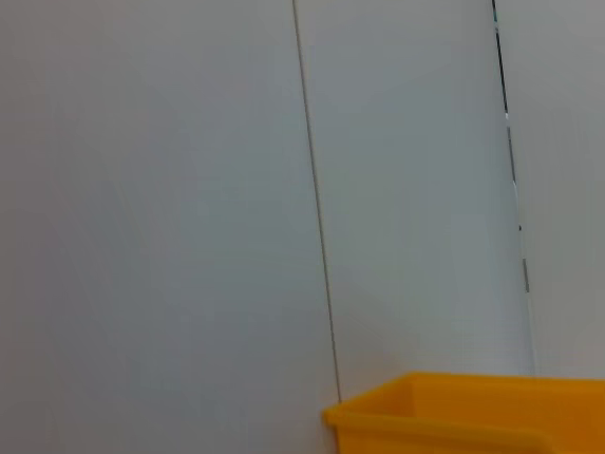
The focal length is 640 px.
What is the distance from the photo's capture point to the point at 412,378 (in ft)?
2.00

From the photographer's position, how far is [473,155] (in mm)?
768

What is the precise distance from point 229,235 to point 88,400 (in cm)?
15.0

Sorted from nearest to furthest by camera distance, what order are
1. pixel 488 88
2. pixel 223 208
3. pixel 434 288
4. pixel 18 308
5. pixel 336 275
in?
pixel 18 308
pixel 223 208
pixel 336 275
pixel 434 288
pixel 488 88

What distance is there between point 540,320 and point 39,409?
661 millimetres

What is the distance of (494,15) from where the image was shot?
0.84 meters

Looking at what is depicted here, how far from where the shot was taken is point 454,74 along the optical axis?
750 mm

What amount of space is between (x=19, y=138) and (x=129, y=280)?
0.10 m

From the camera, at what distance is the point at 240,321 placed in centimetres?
46.7

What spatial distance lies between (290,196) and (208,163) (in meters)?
0.09

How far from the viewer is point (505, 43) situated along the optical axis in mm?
835

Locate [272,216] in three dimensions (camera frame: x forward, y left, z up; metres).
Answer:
(0.503, 0.023, 0.008)

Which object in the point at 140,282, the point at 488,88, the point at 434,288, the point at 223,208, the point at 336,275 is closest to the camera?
the point at 140,282

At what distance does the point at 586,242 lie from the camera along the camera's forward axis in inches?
31.24

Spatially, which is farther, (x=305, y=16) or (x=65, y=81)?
(x=305, y=16)

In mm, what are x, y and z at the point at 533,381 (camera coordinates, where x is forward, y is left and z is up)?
(535, -192, -129)

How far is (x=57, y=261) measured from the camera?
1.212 ft

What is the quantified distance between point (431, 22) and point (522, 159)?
0.23 meters

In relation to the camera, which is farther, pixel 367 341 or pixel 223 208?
pixel 367 341

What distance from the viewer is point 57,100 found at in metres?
0.38

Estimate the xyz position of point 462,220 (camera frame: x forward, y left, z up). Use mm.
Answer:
(734, -183, 8)

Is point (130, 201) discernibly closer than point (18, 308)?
No

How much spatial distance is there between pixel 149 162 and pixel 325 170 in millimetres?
181
